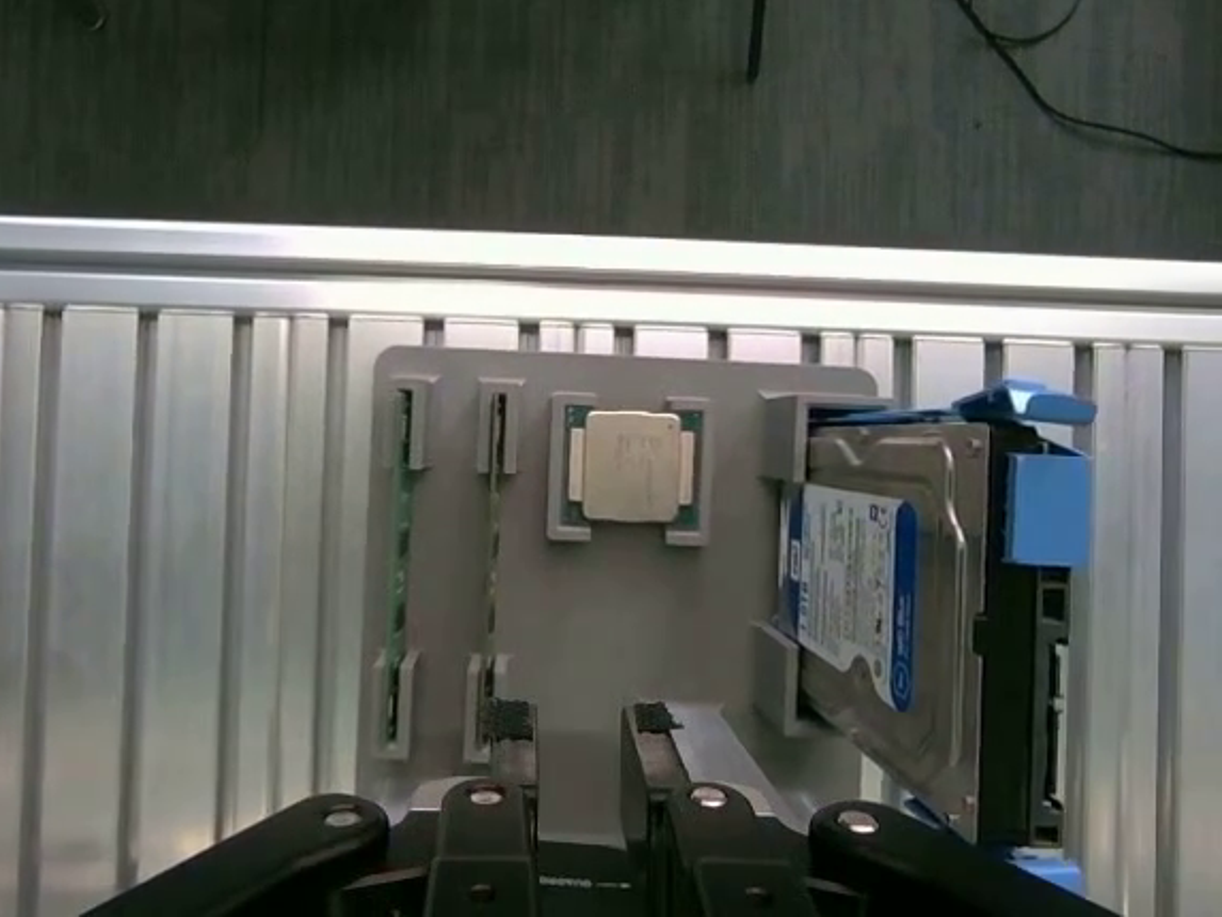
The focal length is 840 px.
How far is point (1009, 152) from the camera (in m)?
1.238
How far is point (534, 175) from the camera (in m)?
1.202
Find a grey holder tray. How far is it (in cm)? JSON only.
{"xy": [583, 640], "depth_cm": 34.1}
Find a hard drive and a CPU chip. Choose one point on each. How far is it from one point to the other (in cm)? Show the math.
Hard drive: at (879, 596), depth ≈ 24.7 cm
CPU chip: at (625, 470), depth ≈ 33.1 cm
Offset across the image ≈ 7.4 cm
Depth offset = 33.1 − 24.7 = 8.4 cm
Total distance = √(offset across the image² + depth offset²) = √(7.4² + 8.4²) = 11.2 cm
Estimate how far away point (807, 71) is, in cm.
122.8
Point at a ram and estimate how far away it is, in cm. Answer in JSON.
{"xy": [493, 589], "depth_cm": 33.8}
